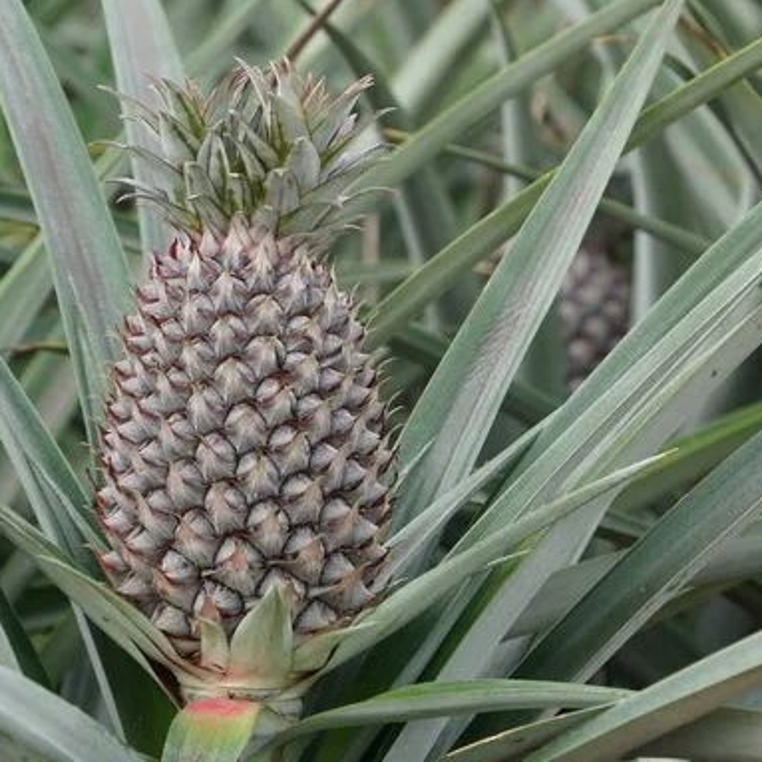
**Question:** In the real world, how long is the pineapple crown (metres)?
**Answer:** 0.108 metres

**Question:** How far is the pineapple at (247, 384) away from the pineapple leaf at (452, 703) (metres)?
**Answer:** 0.169 metres

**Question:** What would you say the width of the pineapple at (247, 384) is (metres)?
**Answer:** 0.116 metres

